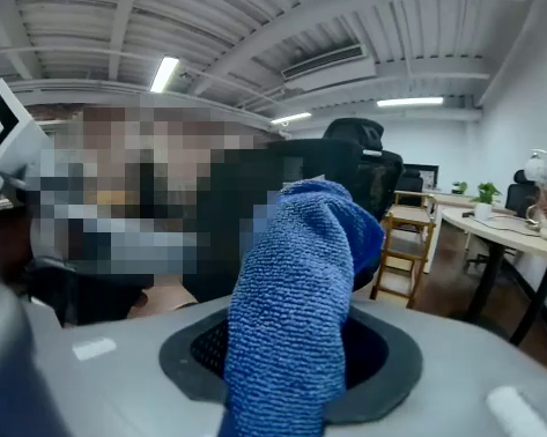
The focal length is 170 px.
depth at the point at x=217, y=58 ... 2.32 m
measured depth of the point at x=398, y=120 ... 3.38 m
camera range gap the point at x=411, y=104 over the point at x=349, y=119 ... 2.09 m
